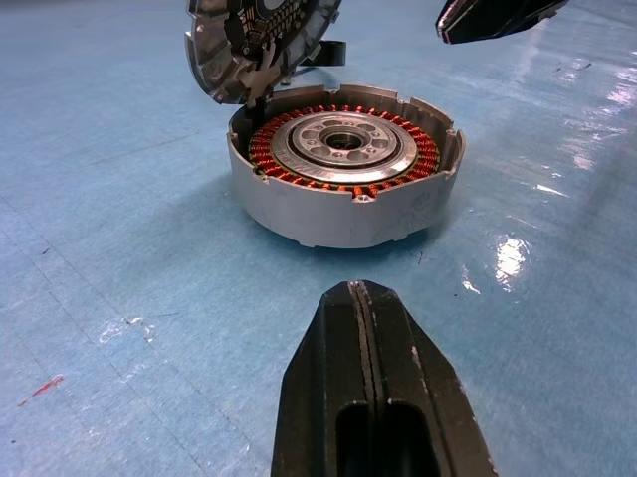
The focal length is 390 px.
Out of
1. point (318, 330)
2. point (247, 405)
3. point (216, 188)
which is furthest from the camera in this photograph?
point (216, 188)

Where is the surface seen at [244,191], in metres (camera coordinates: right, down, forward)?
(-0.027, -0.019, 0.144)

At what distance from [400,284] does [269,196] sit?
56 millimetres

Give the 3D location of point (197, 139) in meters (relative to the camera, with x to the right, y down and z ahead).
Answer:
(-0.067, -0.056, 0.214)

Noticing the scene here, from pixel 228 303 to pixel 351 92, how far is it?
12.2 cm

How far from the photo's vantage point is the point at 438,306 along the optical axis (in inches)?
5.27

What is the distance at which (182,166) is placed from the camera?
0.193m

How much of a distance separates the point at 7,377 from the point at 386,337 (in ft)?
0.354

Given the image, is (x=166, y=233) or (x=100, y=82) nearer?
(x=166, y=233)

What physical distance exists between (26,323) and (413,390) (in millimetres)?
121

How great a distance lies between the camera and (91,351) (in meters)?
0.115

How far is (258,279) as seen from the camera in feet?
0.458

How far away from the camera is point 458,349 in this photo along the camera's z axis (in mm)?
122

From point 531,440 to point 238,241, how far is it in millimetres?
115

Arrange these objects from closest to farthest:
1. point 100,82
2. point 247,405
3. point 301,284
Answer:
point 247,405 → point 301,284 → point 100,82

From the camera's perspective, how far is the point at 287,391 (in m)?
0.068

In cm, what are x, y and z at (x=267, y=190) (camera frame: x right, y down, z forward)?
(-1.7, -1.7, 13.2)

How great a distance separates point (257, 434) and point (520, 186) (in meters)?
0.167

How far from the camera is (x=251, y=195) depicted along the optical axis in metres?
0.140

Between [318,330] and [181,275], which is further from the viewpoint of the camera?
[181,275]

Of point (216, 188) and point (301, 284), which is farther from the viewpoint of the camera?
point (216, 188)

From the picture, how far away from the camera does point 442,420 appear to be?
2.32 inches

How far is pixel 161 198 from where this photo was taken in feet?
0.567
